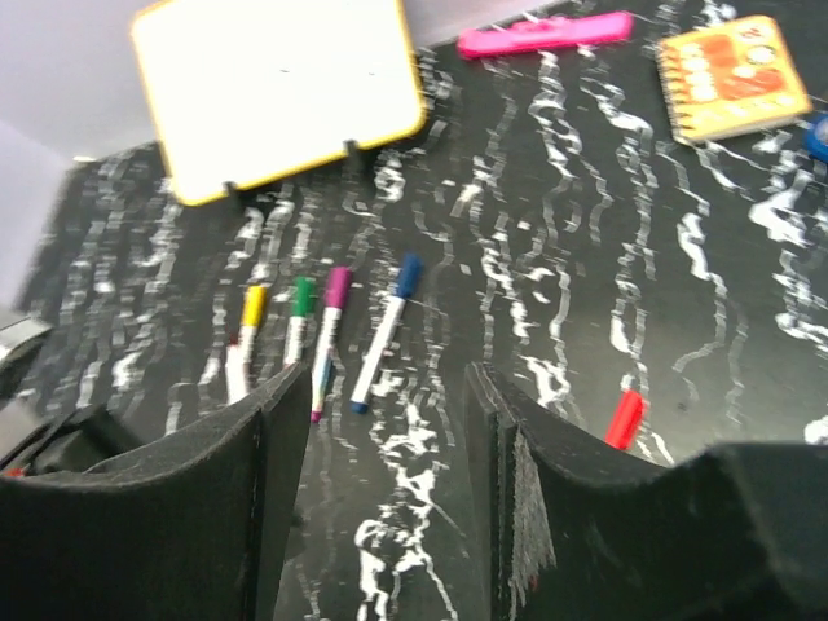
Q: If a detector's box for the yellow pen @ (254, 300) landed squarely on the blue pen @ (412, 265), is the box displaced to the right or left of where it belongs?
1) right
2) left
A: 1
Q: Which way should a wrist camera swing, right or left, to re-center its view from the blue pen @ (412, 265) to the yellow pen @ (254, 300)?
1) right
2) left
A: 2
